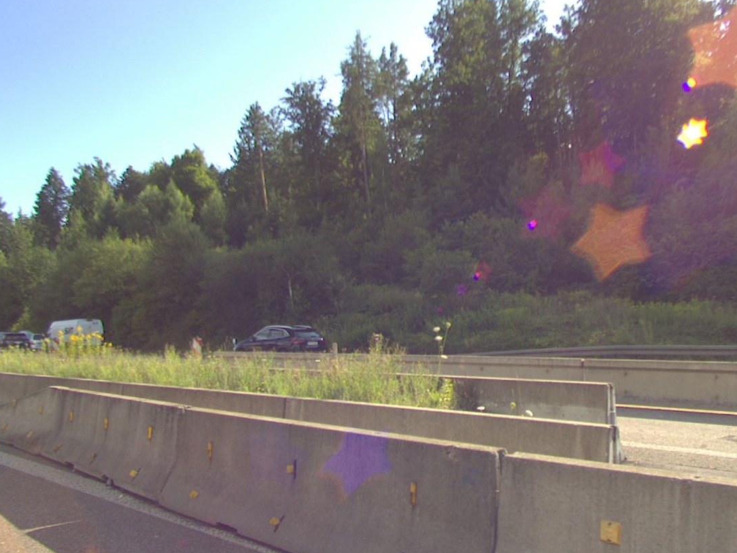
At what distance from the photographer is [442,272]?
35.1m

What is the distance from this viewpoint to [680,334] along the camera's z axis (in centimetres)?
2763

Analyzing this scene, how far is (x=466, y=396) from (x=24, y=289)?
77.0m

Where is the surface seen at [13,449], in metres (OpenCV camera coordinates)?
(-4.62, 2.22, 9.03)

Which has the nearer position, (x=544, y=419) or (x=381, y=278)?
(x=544, y=419)

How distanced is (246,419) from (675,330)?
988 inches

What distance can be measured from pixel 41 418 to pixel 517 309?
2623 centimetres

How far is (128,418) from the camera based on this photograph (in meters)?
6.82

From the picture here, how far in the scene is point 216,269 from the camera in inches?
2036

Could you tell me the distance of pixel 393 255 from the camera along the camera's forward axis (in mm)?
55447

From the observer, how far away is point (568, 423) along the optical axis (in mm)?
6468

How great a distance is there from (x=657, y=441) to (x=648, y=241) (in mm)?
32094

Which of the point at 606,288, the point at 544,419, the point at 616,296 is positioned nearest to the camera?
the point at 544,419

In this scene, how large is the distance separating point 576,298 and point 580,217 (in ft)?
44.6

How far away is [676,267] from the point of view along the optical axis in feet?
117

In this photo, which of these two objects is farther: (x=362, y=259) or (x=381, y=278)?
(x=362, y=259)

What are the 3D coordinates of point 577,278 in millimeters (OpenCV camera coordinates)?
(15549, 133, 49663)

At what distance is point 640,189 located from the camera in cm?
4820

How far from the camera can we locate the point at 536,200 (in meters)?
56.7

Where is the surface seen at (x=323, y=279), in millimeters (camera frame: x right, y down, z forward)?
(-2758, 222, 42419)

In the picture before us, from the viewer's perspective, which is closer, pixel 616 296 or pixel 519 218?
pixel 616 296

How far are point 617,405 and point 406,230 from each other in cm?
5285

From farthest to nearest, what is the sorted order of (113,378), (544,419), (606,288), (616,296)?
(606,288) > (616,296) > (113,378) > (544,419)
